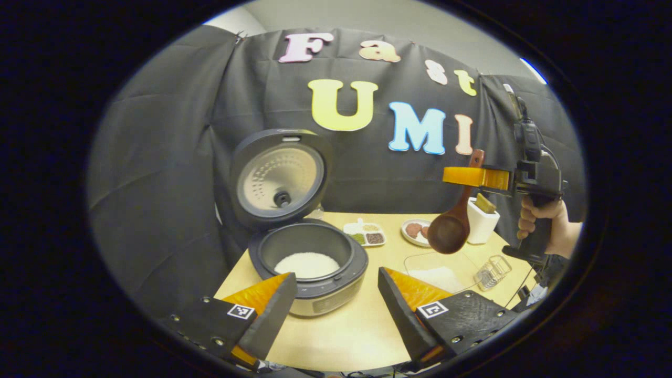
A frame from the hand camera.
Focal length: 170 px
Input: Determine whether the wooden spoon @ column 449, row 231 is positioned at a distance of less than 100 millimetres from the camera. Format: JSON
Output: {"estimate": false}
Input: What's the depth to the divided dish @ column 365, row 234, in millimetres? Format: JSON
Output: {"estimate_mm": 670}
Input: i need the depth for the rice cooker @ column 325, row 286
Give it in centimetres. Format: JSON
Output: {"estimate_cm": 25.6}
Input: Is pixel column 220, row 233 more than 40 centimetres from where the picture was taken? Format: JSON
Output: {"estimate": true}
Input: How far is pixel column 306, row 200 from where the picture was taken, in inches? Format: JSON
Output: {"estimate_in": 17.7}
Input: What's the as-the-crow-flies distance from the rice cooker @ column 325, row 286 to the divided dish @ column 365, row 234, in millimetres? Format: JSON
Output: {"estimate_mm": 436}
